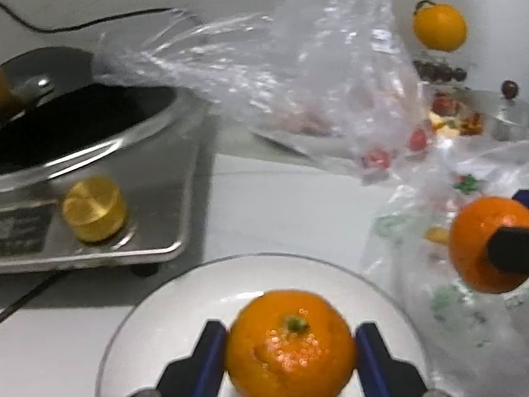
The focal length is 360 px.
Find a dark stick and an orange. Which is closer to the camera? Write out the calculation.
Dark stick: pixel (36, 290), depth ≈ 25.3 cm
Orange: pixel (288, 348), depth ≈ 10.3 cm
Compare the depths: 10.3 < 25.3
Closer to the camera: orange
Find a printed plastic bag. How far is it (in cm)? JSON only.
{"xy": [320, 75], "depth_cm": 33.8}
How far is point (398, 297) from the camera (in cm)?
24.5
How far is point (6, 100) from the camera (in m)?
0.173
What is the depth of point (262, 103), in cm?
38.1
